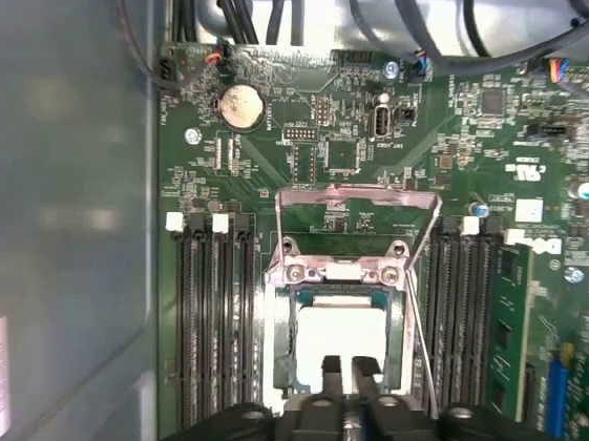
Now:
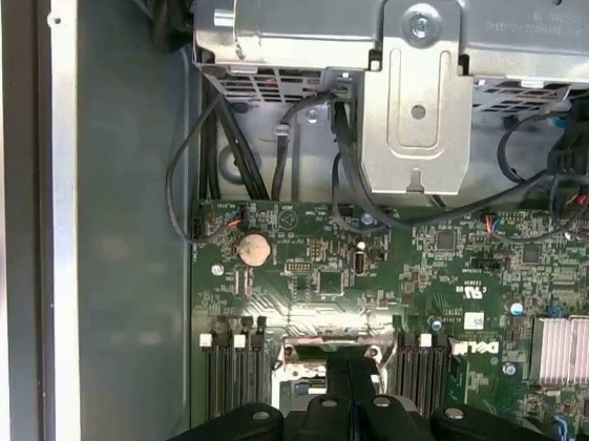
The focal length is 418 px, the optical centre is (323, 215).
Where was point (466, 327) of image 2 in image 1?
[519, 218]
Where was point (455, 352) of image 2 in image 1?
[509, 242]
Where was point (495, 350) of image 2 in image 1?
[555, 250]
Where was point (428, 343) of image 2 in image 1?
[474, 230]
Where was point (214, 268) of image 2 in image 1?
[189, 133]
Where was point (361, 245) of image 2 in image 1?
[384, 98]
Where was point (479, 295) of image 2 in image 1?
[535, 176]
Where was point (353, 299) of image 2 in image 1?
[372, 178]
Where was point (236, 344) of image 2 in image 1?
[216, 228]
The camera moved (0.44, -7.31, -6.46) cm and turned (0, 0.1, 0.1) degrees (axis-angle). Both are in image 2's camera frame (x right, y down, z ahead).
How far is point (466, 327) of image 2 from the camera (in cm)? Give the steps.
In image 1: (519, 218)
Lens distortion: small
Without the rotation = (519, 218) rotated by (0, -0.1, -0.1) degrees = (518, 218)
Parallax in y = 218 - 327 = -109 px
Pixels from centre = 218 - 215 = 3 px
Depth = (focal length * move down - pixels from centre * move ahead) / parallax = (418 * (-7.31) - 3 * (-6.46)) / (-109) = (-3055.58 - (-19.38)) / (-109) = -3036.2 / (-109) = 27.9 cm
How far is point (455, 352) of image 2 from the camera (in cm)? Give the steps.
In image 1: (509, 242)
Lens distortion: small
Without the rotation = (509, 242) rotated by (0, -0.1, -0.1) degrees = (508, 242)
Parallax in y = 242 - 352 = -110 px
Pixels from centre = 242 - 215 = 27 px
Depth = (focal length * move down - pixels from centre * move ahead) / parallax = (418 * (-7.31) - 27 * (-6.46)) / (-110) = (-3055.58 - (-174.42)) / (-110) = -2881.16 / (-110) = 26.2 cm
